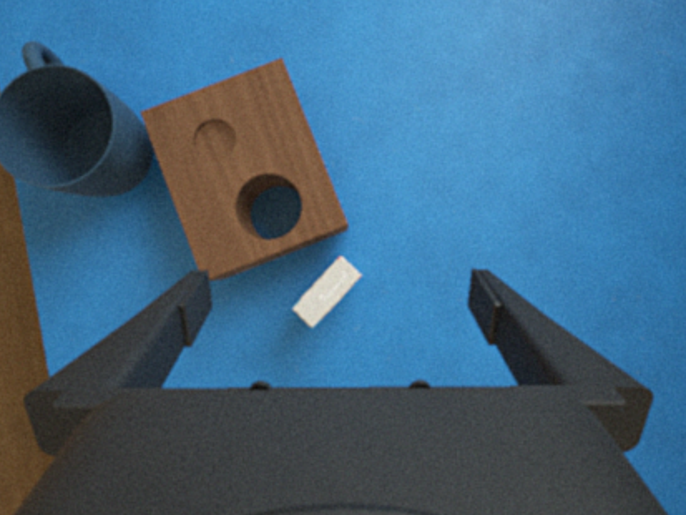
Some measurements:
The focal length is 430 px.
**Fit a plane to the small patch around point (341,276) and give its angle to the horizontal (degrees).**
0

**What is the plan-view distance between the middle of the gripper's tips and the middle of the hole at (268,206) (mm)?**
64

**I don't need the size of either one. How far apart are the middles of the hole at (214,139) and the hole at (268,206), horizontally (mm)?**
54

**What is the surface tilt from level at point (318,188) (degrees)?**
0

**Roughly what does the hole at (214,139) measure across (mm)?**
27

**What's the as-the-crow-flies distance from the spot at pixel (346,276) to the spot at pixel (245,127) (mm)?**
113

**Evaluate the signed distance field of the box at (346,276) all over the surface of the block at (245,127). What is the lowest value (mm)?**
16

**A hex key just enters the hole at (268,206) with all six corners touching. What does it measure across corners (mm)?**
41

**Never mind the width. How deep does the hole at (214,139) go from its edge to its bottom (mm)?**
4

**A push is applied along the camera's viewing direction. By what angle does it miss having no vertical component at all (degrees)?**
89

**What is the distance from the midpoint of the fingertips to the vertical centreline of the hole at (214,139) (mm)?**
117

